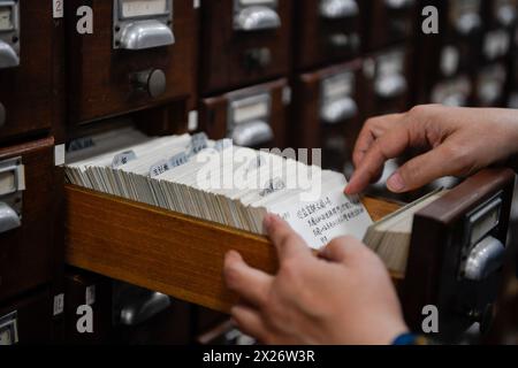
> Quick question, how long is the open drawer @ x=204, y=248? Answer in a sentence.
My estimate is 0.45 meters.
